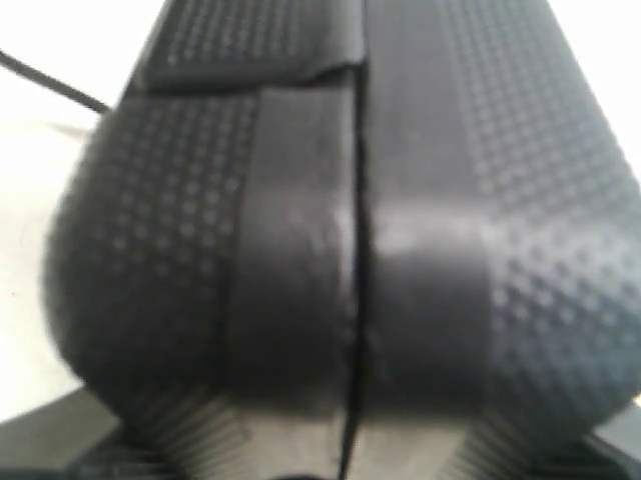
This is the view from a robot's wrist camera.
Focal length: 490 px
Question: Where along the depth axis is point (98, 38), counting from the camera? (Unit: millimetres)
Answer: Looks like 303 mm.

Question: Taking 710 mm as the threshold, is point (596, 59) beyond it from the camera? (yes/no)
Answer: no

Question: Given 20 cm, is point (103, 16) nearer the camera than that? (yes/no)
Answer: no

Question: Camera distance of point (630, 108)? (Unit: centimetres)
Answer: Approximately 42.5 cm.

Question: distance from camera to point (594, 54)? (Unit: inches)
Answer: It's roughly 16.4 in from the lens.

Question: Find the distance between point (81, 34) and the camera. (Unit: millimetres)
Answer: It's roughly 298 mm from the lens.

